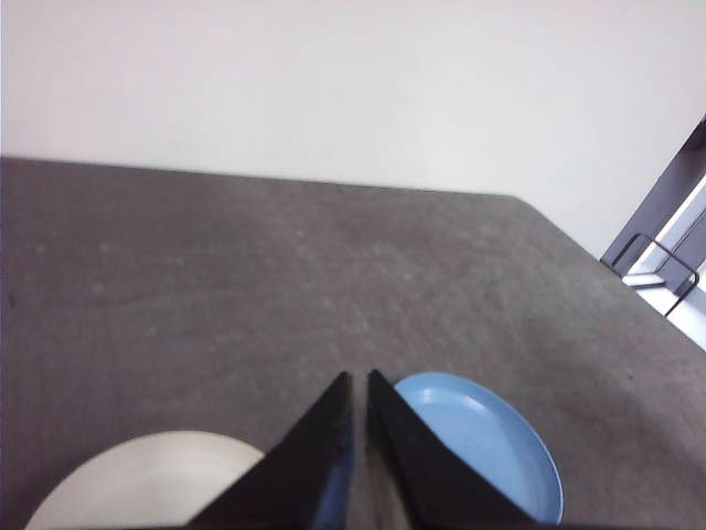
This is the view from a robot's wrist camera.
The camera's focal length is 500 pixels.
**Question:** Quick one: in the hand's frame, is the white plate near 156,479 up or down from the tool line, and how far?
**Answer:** down 230 mm

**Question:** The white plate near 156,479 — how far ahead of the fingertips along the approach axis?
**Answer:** 212 mm

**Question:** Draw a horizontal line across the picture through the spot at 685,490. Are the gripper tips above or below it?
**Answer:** above

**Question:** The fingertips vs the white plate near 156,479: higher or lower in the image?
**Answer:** higher

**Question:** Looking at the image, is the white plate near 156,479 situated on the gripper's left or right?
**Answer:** left

